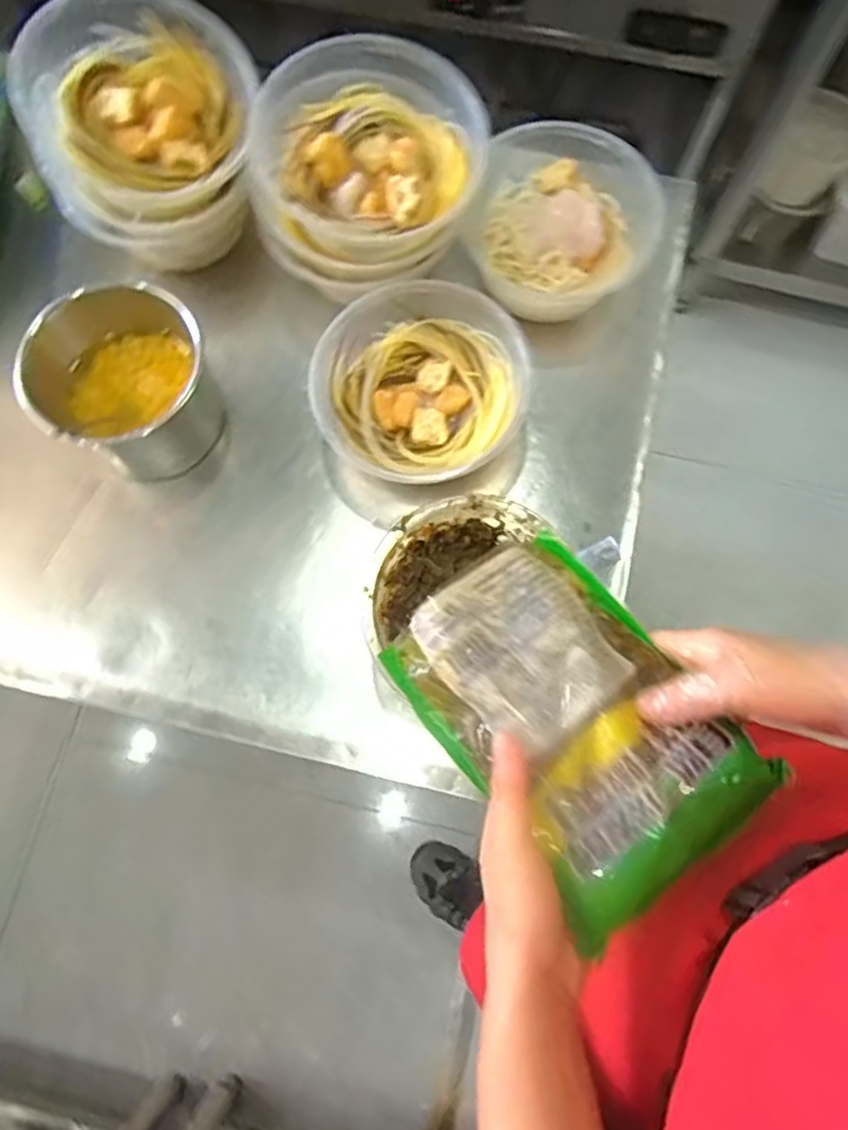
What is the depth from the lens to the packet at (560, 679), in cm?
38.9
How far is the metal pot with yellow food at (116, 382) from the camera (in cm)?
57.1
